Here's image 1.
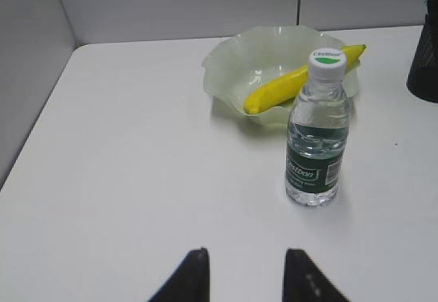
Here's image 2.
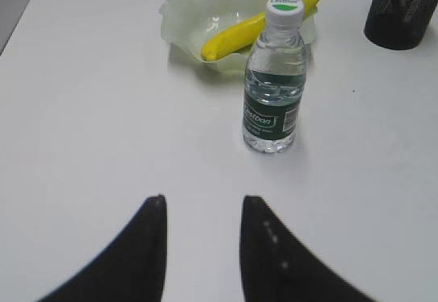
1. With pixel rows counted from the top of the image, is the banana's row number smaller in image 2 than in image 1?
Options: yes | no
yes
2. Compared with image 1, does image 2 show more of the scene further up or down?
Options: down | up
down
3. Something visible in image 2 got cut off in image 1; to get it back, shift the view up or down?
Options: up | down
down
